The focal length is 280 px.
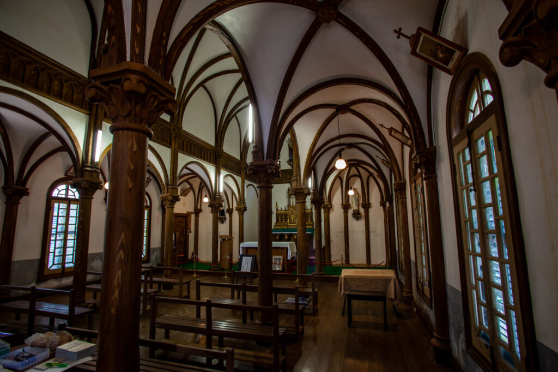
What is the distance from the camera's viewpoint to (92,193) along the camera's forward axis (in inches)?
287

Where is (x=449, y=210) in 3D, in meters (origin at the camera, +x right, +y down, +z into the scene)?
(2.62, 0.38, 4.36)

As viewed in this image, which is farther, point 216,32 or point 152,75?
point 216,32

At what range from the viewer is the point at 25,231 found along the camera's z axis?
9477mm

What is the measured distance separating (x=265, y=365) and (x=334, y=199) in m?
15.7

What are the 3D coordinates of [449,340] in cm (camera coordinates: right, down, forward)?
(273, 246, 454)

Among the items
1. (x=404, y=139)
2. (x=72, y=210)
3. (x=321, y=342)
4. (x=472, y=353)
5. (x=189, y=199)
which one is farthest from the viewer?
(x=189, y=199)

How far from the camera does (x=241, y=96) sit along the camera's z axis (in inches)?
524

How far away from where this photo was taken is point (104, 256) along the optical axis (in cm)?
253

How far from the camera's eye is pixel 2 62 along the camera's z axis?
558 cm

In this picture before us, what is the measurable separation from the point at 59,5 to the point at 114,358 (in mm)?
7871

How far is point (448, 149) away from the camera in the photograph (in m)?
4.20

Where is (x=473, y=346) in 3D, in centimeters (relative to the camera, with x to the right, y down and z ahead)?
(249, 205, 363)

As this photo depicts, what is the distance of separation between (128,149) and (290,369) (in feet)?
12.6

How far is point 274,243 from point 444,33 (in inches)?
400

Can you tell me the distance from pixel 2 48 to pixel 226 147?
9.54 metres

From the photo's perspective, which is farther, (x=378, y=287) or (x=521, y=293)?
(x=378, y=287)

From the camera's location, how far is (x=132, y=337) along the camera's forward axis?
2.45m

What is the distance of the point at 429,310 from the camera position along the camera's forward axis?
5988 mm

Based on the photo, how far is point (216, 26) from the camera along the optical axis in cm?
519

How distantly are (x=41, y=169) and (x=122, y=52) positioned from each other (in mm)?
9978

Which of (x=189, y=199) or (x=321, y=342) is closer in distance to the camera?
(x=321, y=342)

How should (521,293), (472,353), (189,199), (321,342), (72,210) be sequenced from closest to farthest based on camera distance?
(521,293)
(472,353)
(321,342)
(72,210)
(189,199)
